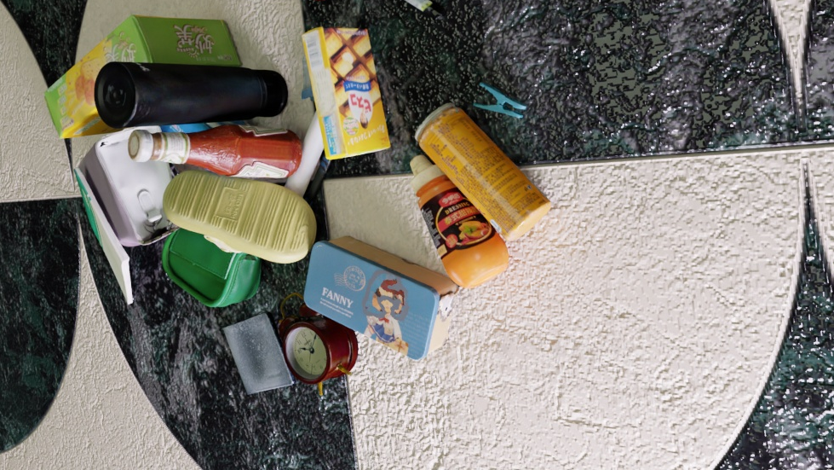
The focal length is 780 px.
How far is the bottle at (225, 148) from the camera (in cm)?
87.7
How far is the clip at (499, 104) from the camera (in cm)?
79.1
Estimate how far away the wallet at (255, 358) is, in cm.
101.6
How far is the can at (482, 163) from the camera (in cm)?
78.7
